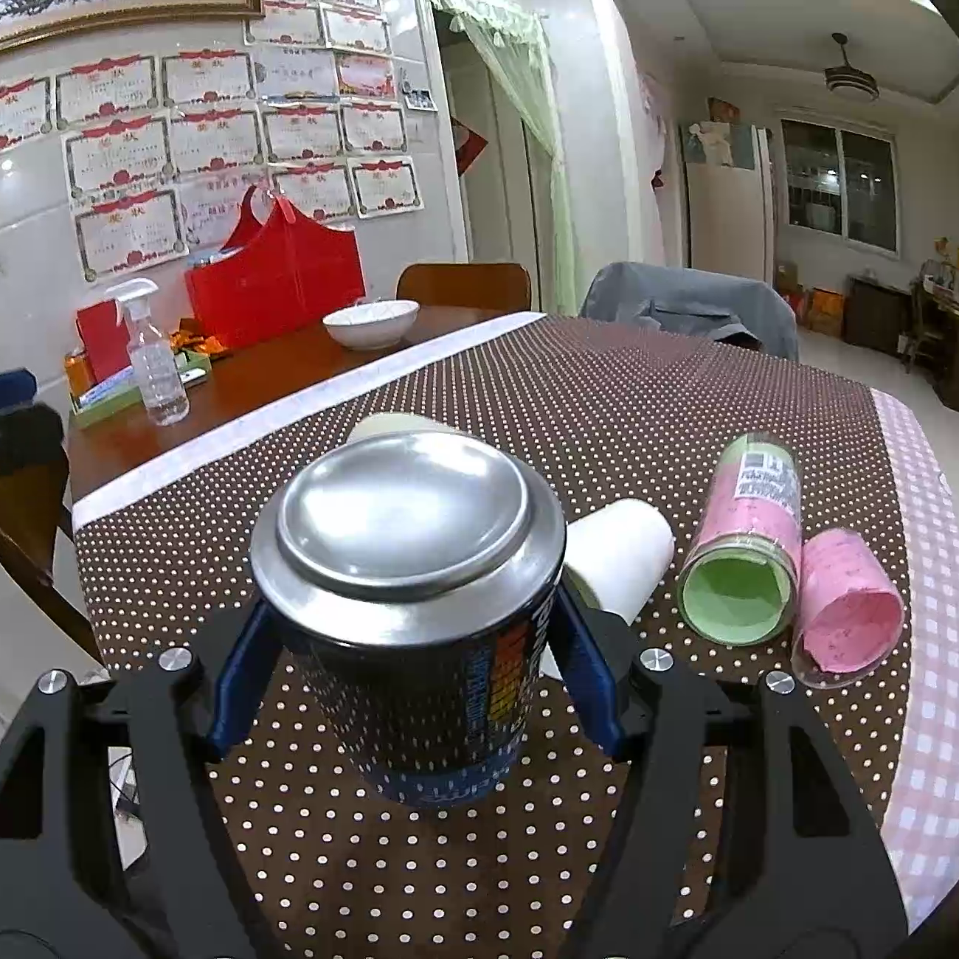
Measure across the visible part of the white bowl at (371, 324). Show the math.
Physical size: about 14.4 cm
Opposite edges: (329, 332), (414, 320)
Size in pixels = sqrt((414 - 329)^2 + (332 - 320)^2) = 86 px
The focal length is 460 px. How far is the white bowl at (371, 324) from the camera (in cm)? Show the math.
Depth = focal length * physical size / size in pixels = 460 * 14.4 / 86 = 77.0 cm
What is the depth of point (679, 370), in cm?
51.0
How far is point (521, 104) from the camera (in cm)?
162.2
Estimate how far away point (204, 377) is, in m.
0.757
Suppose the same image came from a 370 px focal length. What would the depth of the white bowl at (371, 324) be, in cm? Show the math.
Depth = focal length * physical size / size in pixels = 370 * 14.4 / 86 = 62.0 cm
